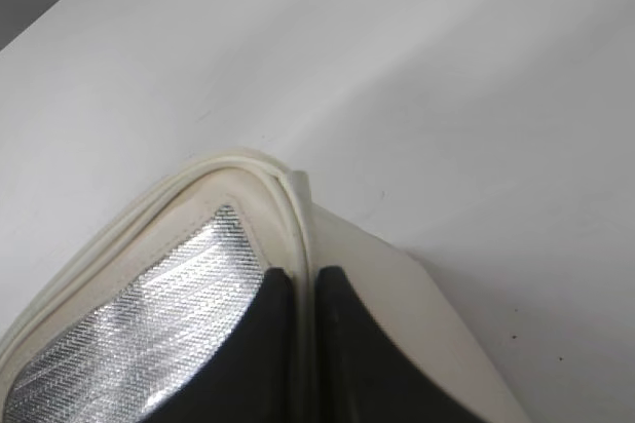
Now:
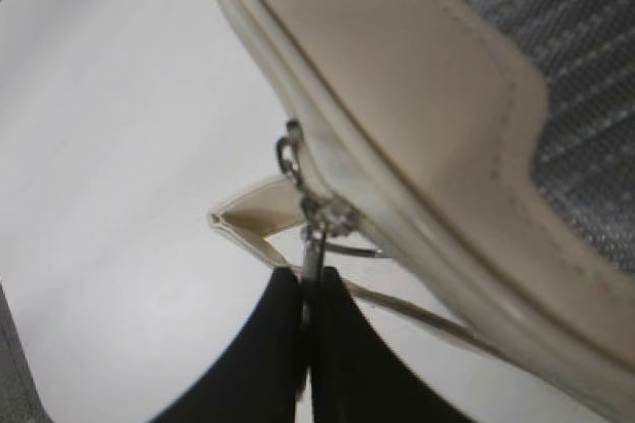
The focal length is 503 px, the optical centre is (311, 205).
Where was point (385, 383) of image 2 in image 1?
on the gripper
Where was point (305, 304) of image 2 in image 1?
on the gripper
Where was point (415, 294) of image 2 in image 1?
out of view
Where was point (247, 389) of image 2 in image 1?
on the gripper
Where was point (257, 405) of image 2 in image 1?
on the gripper
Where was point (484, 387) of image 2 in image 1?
out of view
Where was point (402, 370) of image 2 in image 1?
on the gripper
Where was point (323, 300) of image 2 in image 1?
on the gripper
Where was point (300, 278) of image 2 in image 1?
on the gripper
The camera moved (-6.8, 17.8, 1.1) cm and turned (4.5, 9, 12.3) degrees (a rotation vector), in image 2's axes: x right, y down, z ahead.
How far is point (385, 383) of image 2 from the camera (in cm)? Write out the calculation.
In image 1: it moves with the camera, so can't triangulate
Depth ≈ 7.3 cm
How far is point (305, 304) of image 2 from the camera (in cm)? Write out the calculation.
In image 1: it moves with the camera, so can't triangulate
Depth ≈ 10.6 cm
